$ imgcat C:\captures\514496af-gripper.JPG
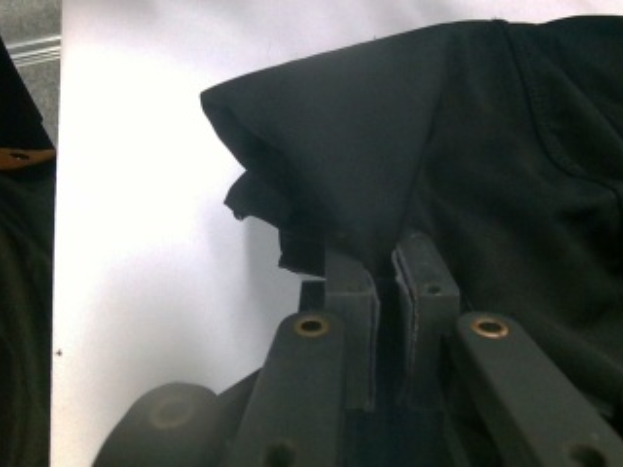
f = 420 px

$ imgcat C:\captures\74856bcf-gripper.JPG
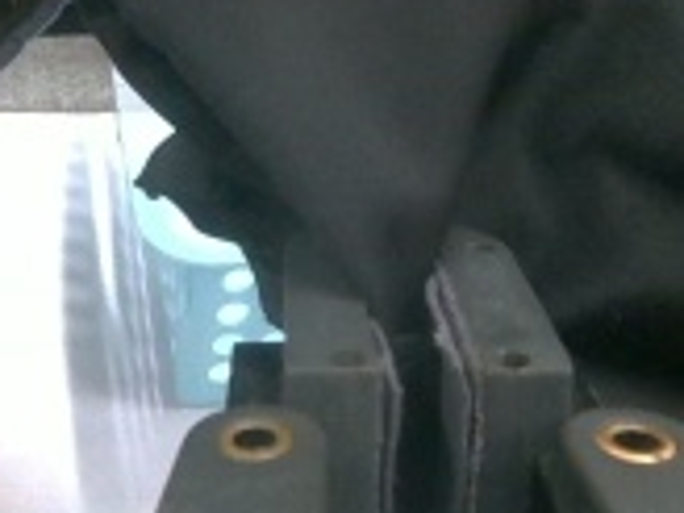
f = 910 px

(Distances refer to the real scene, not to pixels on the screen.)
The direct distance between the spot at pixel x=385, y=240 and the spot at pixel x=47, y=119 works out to 331 mm.
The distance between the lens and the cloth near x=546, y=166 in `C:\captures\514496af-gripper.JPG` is 155 mm.
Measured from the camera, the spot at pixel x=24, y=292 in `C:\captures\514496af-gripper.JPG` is 252 mm away.
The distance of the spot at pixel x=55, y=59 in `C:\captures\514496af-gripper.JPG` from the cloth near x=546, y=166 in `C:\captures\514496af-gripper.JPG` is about 1371 mm.
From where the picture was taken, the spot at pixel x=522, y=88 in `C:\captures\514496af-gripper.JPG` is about 161 mm away.
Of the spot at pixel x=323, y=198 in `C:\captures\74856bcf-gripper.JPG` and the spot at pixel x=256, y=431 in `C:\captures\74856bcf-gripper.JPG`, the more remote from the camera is the spot at pixel x=323, y=198 in `C:\captures\74856bcf-gripper.JPG`.
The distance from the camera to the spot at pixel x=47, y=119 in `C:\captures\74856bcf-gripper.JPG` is 397 mm.
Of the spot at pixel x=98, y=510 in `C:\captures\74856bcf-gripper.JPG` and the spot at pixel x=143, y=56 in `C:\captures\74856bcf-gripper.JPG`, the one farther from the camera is the spot at pixel x=98, y=510 in `C:\captures\74856bcf-gripper.JPG`.
